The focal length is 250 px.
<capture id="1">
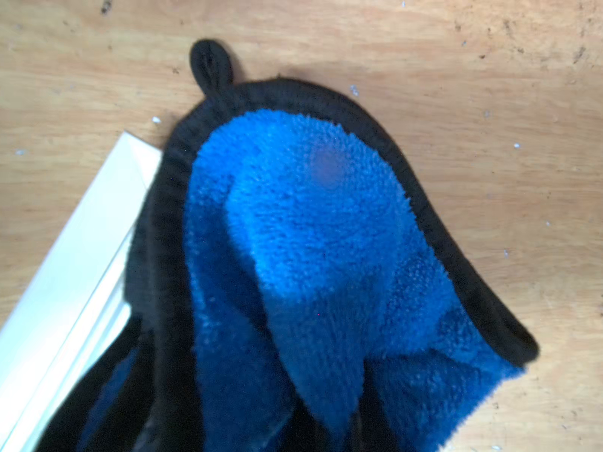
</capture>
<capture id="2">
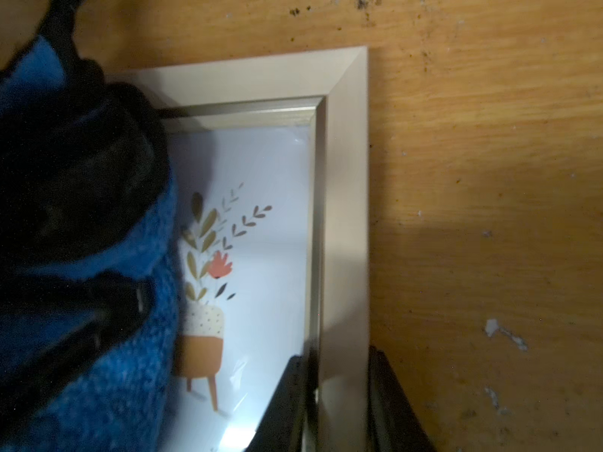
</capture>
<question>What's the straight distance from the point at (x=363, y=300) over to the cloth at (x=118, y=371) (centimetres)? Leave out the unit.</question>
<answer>8.6</answer>
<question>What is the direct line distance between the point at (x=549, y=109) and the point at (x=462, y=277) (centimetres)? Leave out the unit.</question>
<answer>7.6</answer>
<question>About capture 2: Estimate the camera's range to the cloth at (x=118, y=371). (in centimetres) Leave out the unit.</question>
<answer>9.1</answer>
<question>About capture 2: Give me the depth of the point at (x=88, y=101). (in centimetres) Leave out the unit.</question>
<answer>9.7</answer>
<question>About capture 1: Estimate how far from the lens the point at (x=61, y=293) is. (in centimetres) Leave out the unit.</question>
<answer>11.0</answer>
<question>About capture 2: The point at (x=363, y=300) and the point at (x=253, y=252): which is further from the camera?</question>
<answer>point at (x=253, y=252)</answer>
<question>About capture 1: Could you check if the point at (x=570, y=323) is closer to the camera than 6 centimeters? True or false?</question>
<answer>False.</answer>
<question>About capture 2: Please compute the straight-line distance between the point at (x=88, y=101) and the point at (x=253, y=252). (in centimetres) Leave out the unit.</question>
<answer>7.7</answer>
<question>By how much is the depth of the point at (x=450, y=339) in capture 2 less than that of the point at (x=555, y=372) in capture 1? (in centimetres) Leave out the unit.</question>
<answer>2.3</answer>
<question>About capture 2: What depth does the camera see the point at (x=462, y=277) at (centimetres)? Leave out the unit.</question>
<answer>9.6</answer>
